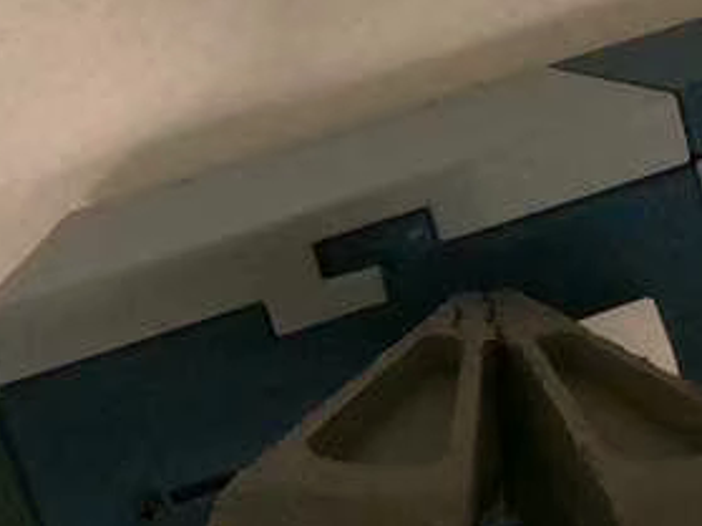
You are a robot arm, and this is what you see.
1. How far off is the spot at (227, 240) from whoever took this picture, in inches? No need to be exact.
6 in
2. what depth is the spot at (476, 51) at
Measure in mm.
228 mm
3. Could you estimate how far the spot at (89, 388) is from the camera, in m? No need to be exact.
0.15 m
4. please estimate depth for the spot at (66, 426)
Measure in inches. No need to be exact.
6 in
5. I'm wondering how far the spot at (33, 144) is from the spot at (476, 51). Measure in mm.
94 mm
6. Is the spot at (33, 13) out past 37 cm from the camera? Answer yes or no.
No
